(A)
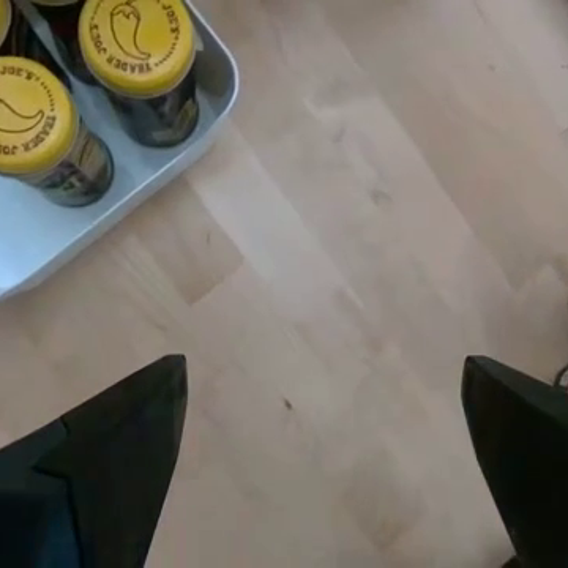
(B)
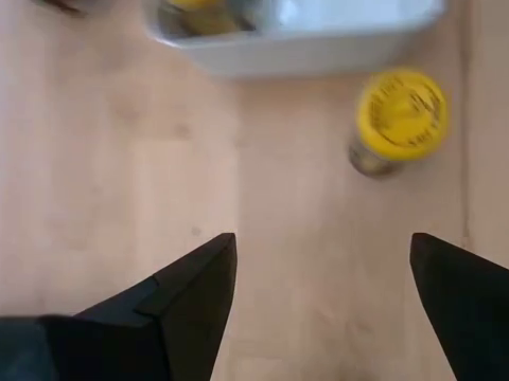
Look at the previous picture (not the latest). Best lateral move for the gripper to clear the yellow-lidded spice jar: right.
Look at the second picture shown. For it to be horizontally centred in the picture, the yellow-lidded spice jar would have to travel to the left.
